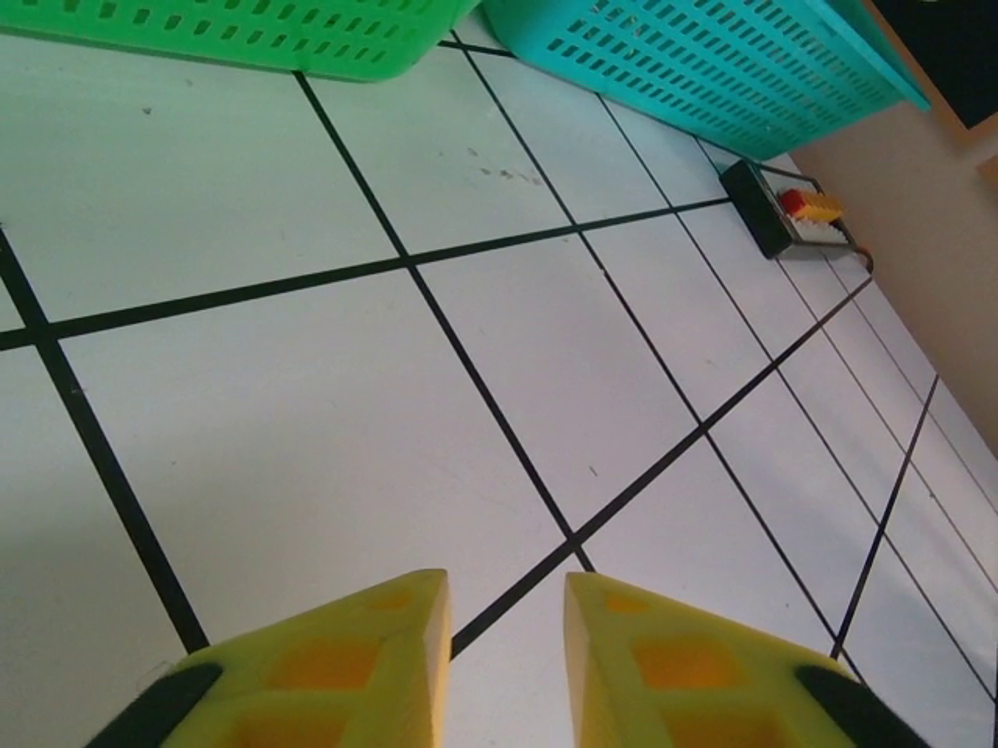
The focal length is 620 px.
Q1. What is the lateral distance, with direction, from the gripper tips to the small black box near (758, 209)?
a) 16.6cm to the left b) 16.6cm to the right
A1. b)

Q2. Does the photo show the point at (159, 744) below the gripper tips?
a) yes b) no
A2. a)

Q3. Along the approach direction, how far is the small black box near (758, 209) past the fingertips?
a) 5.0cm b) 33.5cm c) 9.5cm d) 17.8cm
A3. b)

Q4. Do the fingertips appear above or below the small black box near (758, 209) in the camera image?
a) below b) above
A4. a)

